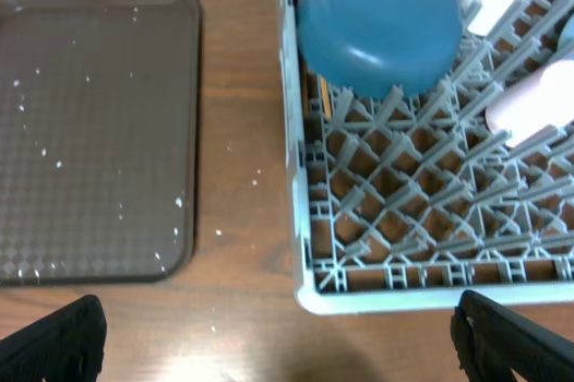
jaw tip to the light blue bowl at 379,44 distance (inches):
13.7
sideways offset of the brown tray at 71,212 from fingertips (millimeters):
left: 247
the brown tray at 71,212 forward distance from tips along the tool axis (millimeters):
307
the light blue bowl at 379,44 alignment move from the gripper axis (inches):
right: 4.2 / up: 2.4
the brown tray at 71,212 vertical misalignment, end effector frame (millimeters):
down: 126
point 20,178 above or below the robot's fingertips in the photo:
above
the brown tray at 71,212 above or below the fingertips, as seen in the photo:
above
